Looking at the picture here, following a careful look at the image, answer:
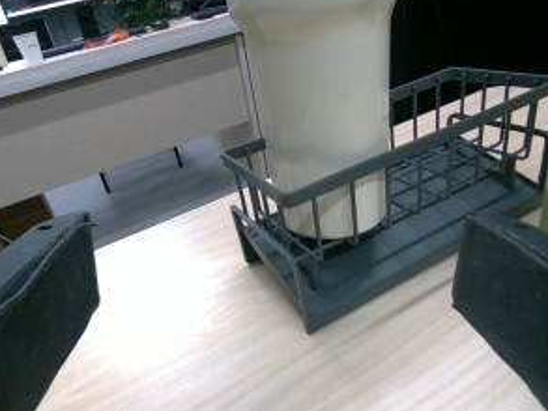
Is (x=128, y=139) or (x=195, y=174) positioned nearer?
(x=128, y=139)

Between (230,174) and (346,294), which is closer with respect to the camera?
(346,294)

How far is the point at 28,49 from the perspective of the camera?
1225mm

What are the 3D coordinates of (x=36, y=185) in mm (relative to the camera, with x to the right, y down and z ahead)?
(-832, -69, 1351)

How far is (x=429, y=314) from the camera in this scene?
0.271 meters

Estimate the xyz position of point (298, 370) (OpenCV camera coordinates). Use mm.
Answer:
(14, 99, 247)

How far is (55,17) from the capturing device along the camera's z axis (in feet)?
5.164

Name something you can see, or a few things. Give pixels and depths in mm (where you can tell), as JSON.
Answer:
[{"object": "rack", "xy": [395, 217]}, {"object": "tumbler", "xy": [322, 94], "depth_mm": 220}]

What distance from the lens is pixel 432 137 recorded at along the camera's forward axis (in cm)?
25.6

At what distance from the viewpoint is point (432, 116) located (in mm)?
562

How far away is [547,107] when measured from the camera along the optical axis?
535 mm

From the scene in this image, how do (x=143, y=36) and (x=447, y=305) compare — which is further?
(x=143, y=36)

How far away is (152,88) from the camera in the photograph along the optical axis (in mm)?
1411

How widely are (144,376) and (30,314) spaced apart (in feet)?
0.714

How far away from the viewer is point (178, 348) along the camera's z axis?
0.276 m

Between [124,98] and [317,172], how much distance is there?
130.7 centimetres

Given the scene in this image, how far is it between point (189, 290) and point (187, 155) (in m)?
2.041

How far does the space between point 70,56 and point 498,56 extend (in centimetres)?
129.9
